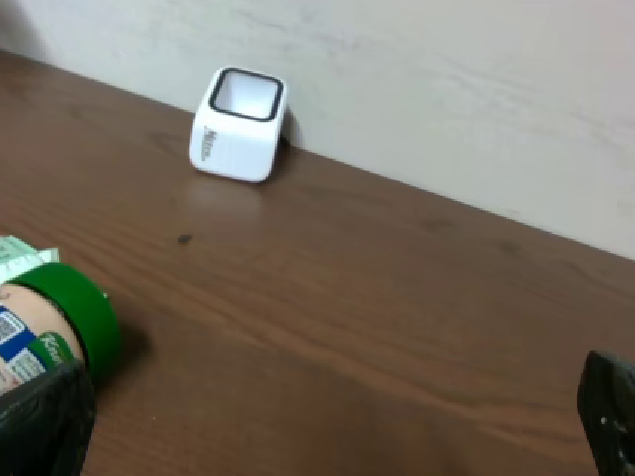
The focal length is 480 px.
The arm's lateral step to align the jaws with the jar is 133 mm to the left.
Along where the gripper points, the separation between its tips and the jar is 109 mm.
